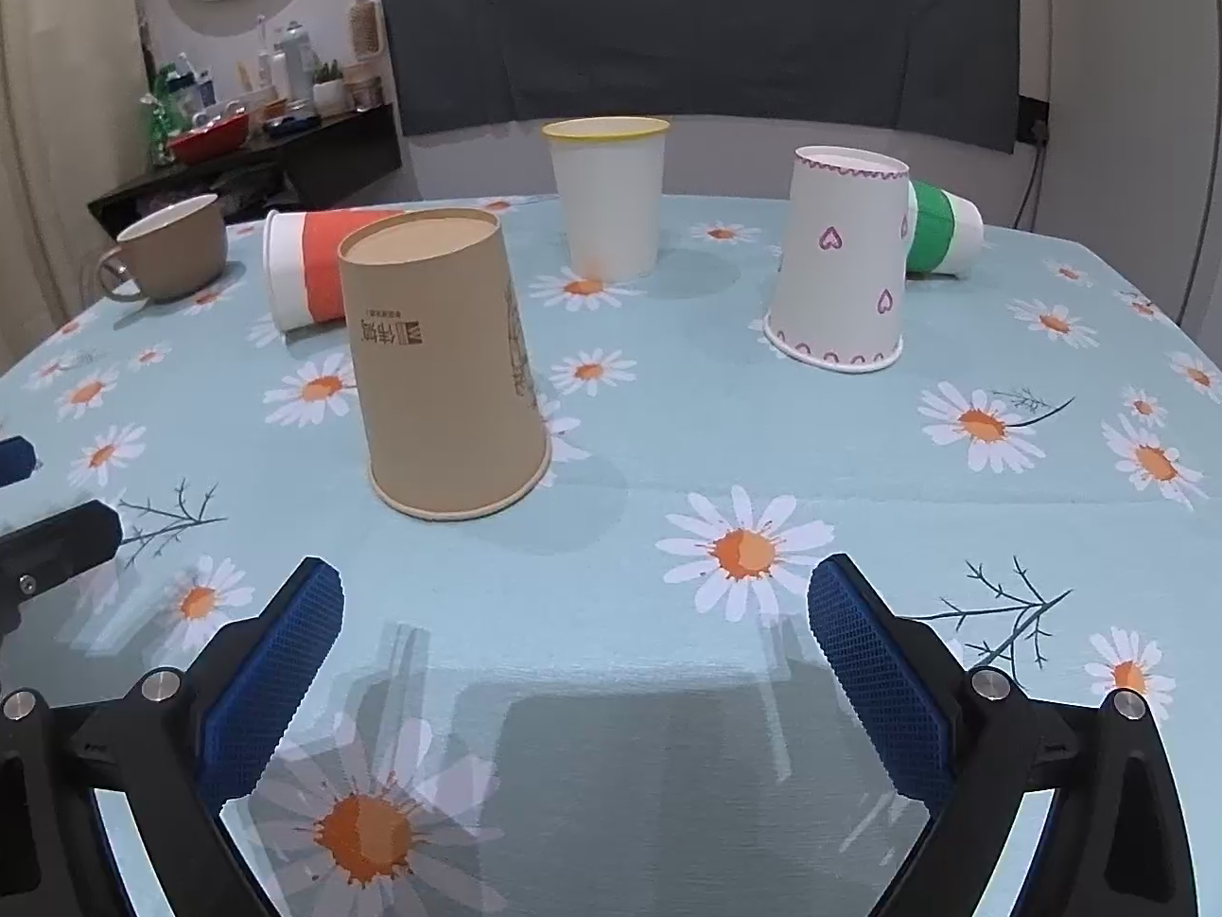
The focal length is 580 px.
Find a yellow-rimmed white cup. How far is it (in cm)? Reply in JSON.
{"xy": [608, 161], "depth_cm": 28.9}
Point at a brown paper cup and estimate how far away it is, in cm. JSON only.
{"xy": [456, 433], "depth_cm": 17.7}
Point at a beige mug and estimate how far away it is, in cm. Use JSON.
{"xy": [172, 250], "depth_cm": 37.7}
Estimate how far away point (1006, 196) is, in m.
0.795
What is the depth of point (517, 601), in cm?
16.2
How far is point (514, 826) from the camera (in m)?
0.106
